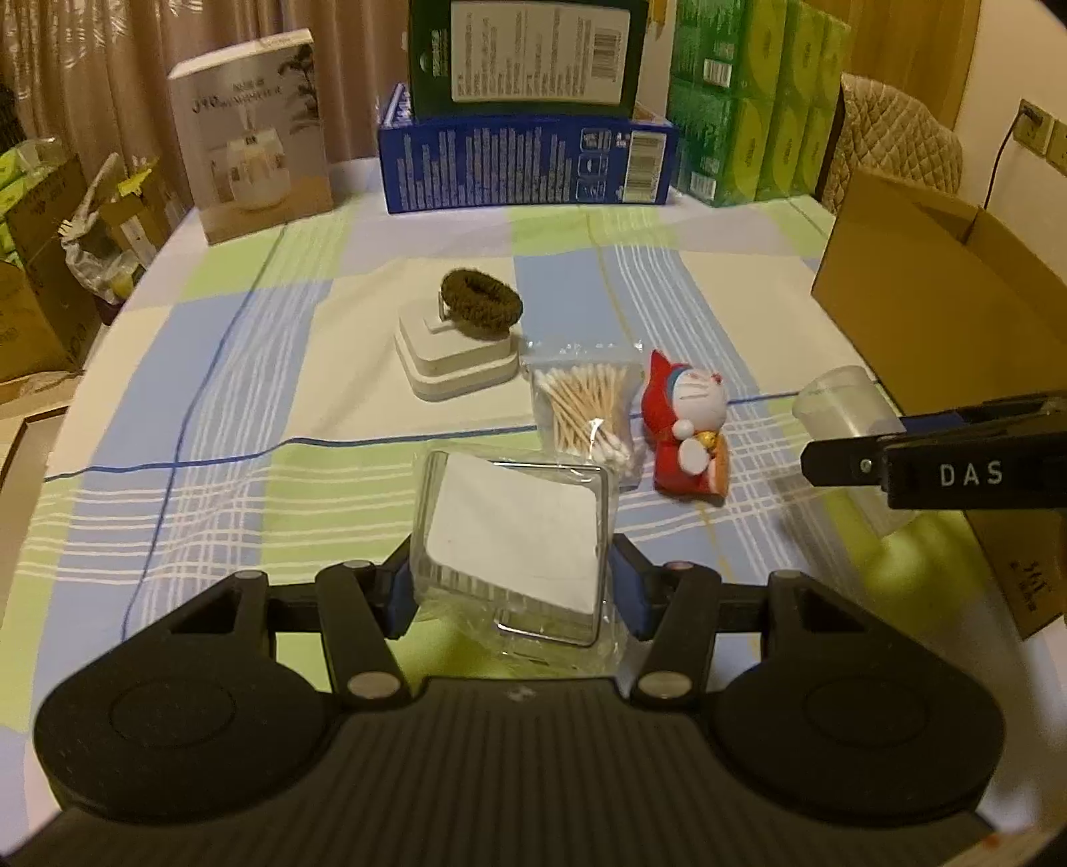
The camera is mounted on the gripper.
the glossy red-white cat toy measured length (mm): 65
the glossy red-white cat toy or the blue box at (472, 161) nearer camera: glossy red-white cat toy
3D dist the blue box at (472, 161) to the glossy red-white cat toy at (683, 405) (mm): 306
